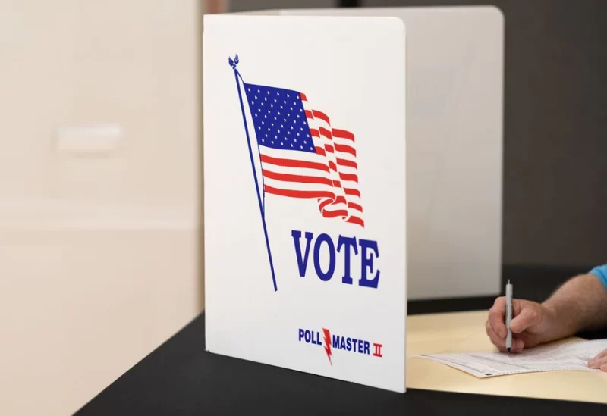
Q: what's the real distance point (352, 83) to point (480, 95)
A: 2.0 feet.
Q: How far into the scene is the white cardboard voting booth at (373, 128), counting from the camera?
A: 6.2 feet.
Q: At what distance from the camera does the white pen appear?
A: 6.8 feet.
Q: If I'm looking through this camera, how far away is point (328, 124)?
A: 6.4 feet.
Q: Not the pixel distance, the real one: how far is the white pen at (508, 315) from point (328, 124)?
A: 1.4 feet.
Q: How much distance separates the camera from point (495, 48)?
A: 8.1 feet.
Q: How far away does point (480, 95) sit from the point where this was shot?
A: 8.0 feet.
